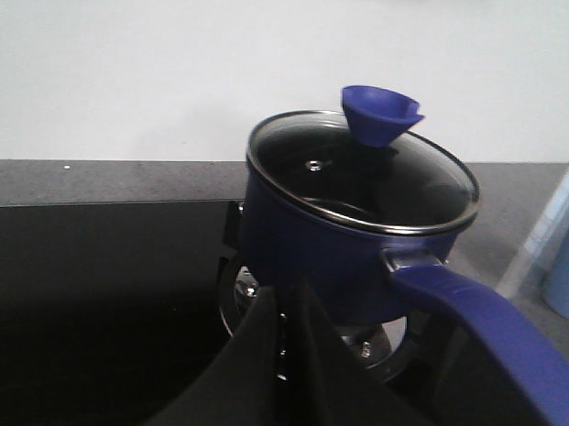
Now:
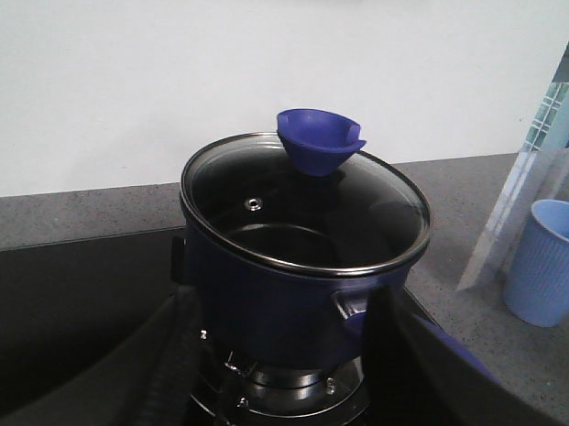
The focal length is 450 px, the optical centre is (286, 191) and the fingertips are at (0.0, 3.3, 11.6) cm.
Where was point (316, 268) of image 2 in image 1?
[367, 224]
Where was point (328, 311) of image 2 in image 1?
[375, 267]
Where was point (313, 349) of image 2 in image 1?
[357, 303]
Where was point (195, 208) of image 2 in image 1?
[261, 167]
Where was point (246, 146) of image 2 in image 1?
[308, 122]
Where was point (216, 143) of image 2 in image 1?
[280, 115]
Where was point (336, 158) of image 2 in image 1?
[394, 127]
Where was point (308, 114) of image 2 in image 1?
[370, 90]
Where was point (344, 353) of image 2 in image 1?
[385, 312]
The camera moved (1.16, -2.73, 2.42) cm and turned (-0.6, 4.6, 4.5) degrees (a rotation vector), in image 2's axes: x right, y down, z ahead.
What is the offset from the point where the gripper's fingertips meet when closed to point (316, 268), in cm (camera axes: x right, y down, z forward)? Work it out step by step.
In image 1: (367, 224)
Lens distortion: small
Without the rotation = (367, 224) rotated by (0.6, -4.6, -4.5) degrees = (332, 214)
Shift in y = 214 − 268 = -54 px
Pixels from centre = 214 − 191 = 23 px
Depth = (focal length × move down − pixels from centre × move ahead) / shift = (450 × (-2.73) − 23 × 2.42) / (-54) = (-1228.5 − 55.66) / (-54) = -1284.16 / (-54) = 23.8 cm
Right of the camera = (x − centre x) × depth / focal length = (316 − 286) × 23.8 / 450 = 1.6 cm
Down from the camera = (y − centre y) × depth / focal length = (268 − 191) × 23.8 / 450 = 4.1 cm
From the fingertips = (right, down, depth) − fingertips = (1.6, 4.1, 23.8) − (0.0, 3.3, 11.6) = (1.6, 0.8, 12.2) cm
Between the fingers? no
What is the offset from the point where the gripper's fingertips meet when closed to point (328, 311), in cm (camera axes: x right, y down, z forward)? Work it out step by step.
In image 1: (375, 267)
Lens distortion: small
Without the rotation = (375, 267) rotated by (0.6, -4.6, -4.5) degrees = (343, 256)
Shift in y = 256 − 311 = -55 px
Pixels from centre = 256 − 191 = 65 px
Depth = (focal length × move down − pixels from centre × move ahead) / shift = (450 × (-2.73) − 65 × 2.42) / (-55) = (-1228.5 − 157.3) / (-55) = -1385.8 / (-55) = 25.2 cm
Right of the camera = (x − centre x) × depth / focal length = (328 − 286) × 25.2 / 450 = 2.4 cm
Down from the camera = (y − centre y) × depth / focal length = (311 − 191) × 25.2 / 450 = 6.7 cm
From the fingertips = (right, down, depth) − fingertips = (2.4, 6.7, 25.2) − (0.0, 3.3, 11.6) = (2.4, 3.4, 13.6) cm
Between the fingers? no
